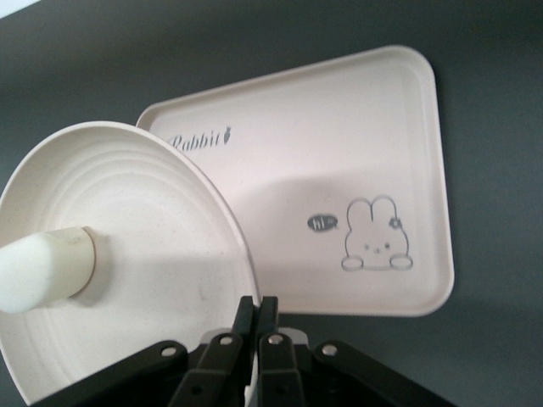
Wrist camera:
| less depth (pixel 113,152 vs pixel 414,172) | Pixel 113,152 |
| nearer of pixel 424,33 and pixel 253,37 | Pixel 424,33 |
| camera range to pixel 215,361 | 4.1 inches |
| more distant: pixel 237,269 or pixel 529,25 | Pixel 529,25 |
| pixel 113,152 ↔ pixel 253,37 distance | 8.3 inches |
